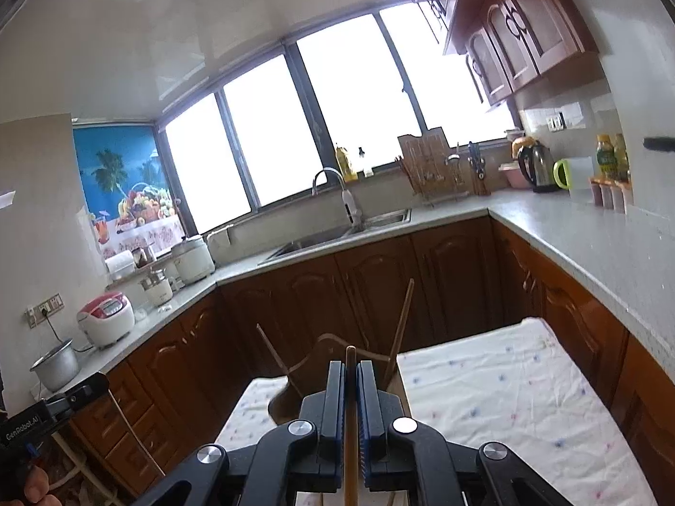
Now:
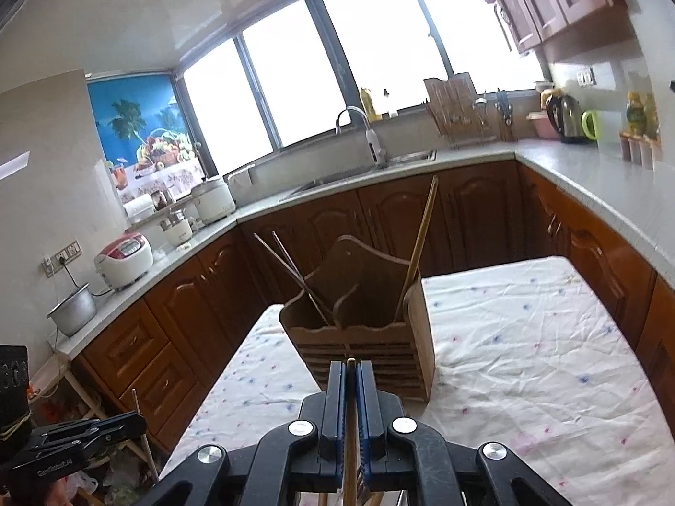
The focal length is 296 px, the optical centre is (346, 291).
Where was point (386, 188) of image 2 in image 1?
[362, 252]
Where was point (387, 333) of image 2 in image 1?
hidden
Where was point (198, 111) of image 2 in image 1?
[178, 167]
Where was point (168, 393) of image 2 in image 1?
[153, 454]
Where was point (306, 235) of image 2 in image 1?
[285, 299]
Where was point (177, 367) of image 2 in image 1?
[161, 429]
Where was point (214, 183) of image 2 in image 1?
[194, 243]
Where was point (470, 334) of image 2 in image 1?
[449, 410]
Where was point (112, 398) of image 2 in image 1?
[98, 457]
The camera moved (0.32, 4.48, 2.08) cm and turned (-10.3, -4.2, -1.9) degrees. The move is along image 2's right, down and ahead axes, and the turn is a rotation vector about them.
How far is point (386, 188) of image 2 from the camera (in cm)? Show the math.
Match in image 1: (362, 252)
Lens distortion: small
Without the rotation = (362, 252) rotated by (10.3, 4.2, 1.9) degrees = (387, 196)
Disparity in y = 196 - 188 = 8 px, too small to triangulate
Depth: about 111.6 cm
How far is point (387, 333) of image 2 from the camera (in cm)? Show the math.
Match in image 1: hidden, so can't triangulate
Depth: about 25.5 cm
